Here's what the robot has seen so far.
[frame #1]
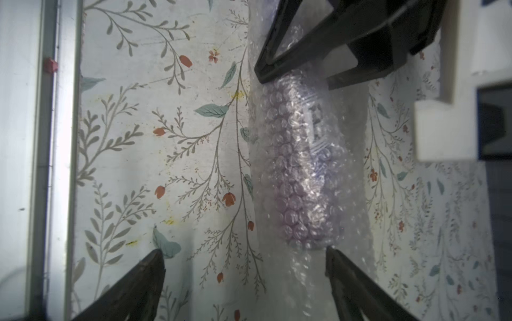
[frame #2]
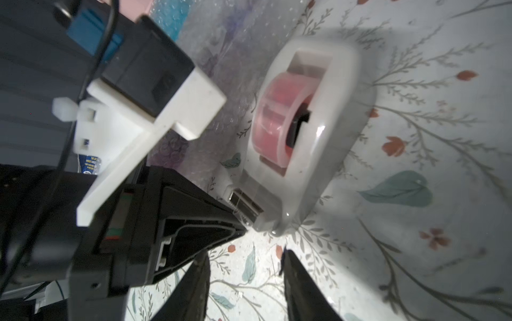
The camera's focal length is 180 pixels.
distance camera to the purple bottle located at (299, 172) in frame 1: 122 millimetres
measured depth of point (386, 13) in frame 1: 85 millimetres
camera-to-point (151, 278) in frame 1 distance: 85 millimetres
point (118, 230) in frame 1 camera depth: 129 millimetres
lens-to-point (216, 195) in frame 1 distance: 157 millimetres
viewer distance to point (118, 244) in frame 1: 129 millimetres
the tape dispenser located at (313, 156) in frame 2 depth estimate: 95 millimetres
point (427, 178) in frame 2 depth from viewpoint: 101 millimetres
